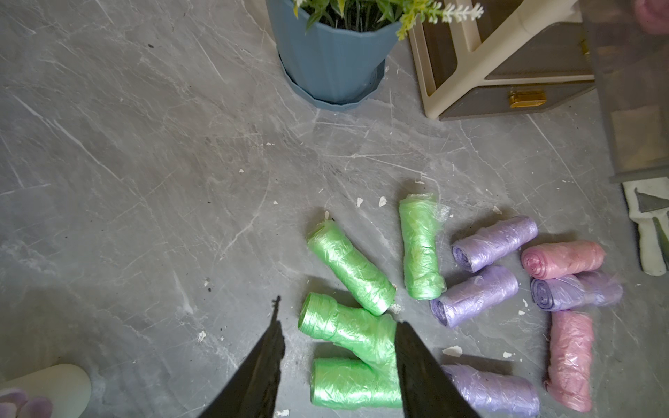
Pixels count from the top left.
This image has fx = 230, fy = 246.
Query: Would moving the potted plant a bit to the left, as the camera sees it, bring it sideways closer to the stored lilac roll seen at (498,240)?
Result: no
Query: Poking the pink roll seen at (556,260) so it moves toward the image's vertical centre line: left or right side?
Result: right
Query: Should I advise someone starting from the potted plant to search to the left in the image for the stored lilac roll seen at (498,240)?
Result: no
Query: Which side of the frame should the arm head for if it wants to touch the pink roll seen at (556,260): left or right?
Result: right
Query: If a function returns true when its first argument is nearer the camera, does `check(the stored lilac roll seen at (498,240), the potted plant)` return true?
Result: no
